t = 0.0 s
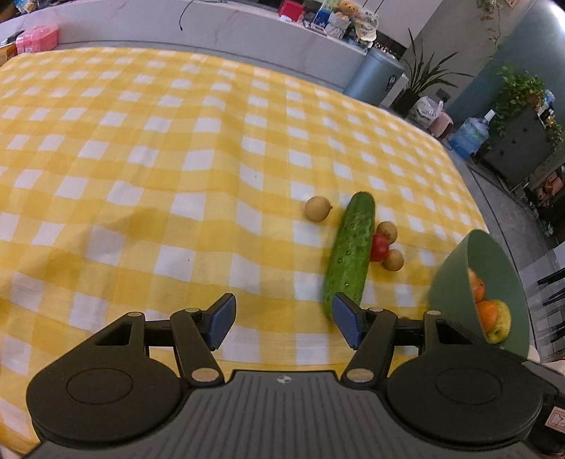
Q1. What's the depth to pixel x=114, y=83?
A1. about 27.5 cm

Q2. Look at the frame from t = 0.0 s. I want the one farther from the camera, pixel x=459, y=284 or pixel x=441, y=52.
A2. pixel x=441, y=52

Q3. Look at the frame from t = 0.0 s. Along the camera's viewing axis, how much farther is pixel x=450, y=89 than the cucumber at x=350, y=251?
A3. about 150.8 cm

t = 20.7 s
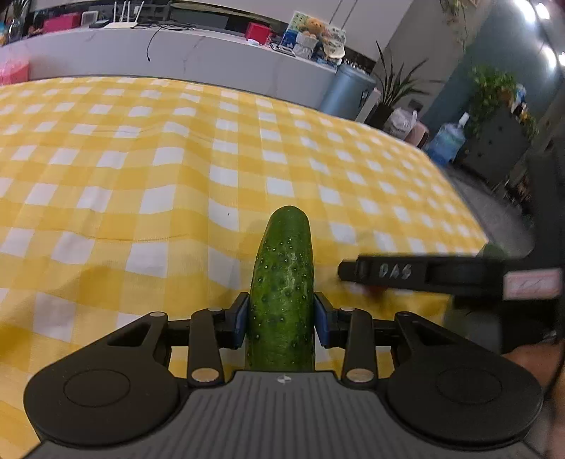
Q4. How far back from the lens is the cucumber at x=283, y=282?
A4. about 13.5 cm

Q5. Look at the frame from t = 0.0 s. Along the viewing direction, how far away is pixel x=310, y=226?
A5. about 27.0 cm

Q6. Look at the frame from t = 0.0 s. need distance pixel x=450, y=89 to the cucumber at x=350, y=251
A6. about 246.9 cm

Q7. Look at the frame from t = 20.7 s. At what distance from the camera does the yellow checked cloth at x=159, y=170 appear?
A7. about 22.1 cm

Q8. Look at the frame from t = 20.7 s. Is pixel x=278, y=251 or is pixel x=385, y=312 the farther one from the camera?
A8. pixel x=385, y=312

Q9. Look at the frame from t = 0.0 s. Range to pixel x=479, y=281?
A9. about 25.5 cm

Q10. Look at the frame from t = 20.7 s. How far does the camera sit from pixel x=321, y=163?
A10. about 34.9 cm

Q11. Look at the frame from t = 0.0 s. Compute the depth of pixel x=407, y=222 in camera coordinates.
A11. about 34.5 cm

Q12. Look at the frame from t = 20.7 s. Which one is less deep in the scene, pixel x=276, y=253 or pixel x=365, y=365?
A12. pixel x=365, y=365

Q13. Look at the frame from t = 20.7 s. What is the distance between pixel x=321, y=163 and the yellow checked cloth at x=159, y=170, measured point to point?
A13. about 21.4 cm

